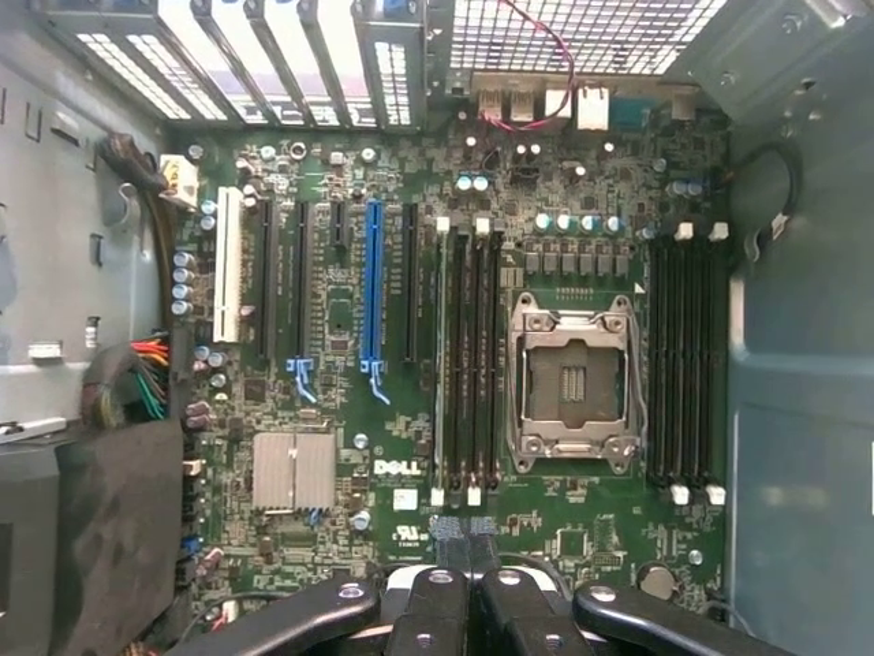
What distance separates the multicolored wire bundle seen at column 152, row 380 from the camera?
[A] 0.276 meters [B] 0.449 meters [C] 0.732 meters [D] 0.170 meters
A
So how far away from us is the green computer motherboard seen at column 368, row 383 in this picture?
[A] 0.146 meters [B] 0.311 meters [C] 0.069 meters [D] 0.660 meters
B
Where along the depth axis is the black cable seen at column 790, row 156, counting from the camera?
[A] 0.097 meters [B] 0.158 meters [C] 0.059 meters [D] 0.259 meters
D
